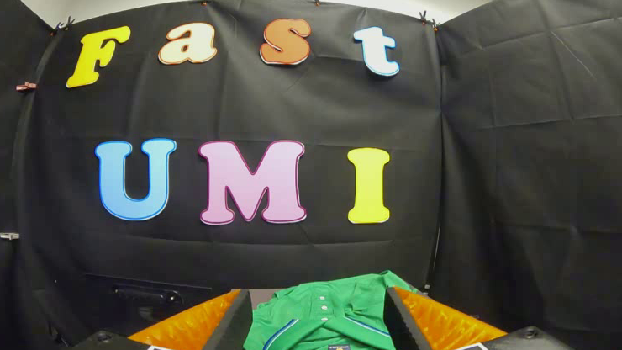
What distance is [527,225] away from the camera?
0.597m

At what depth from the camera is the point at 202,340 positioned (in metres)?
0.086

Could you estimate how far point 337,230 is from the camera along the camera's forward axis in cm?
90.9

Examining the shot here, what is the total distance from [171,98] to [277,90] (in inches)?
15.28

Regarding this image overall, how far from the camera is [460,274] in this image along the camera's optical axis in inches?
32.71

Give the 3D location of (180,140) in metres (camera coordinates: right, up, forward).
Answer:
(-0.443, 0.135, 0.854)

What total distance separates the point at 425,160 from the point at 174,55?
42.96 inches

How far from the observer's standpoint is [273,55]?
962 millimetres

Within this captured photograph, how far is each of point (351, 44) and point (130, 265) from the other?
1294 millimetres

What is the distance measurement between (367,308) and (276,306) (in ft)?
0.456

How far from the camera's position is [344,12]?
1053 millimetres

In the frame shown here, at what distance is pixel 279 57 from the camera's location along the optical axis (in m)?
0.965

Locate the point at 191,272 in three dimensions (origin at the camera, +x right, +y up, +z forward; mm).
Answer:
(-401, -367, 803)

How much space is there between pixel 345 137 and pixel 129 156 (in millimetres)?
767

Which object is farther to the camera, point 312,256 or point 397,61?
point 397,61

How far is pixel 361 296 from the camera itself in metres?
0.406

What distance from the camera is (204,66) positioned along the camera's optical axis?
35.50 inches

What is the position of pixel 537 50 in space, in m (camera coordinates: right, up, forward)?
(0.697, 0.452, 0.545)

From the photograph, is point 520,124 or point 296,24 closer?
point 520,124

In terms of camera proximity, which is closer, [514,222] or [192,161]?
[514,222]

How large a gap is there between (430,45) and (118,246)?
5.285 ft
